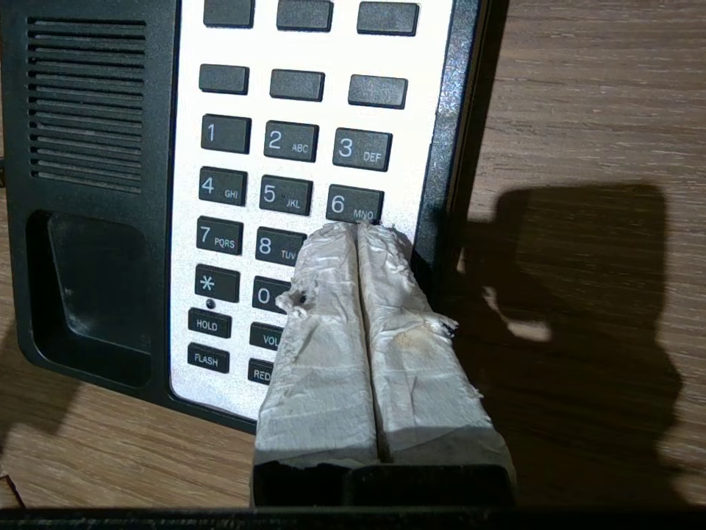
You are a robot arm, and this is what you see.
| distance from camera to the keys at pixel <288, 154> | 5.2 in. |
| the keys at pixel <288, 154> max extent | 0.6 in. |
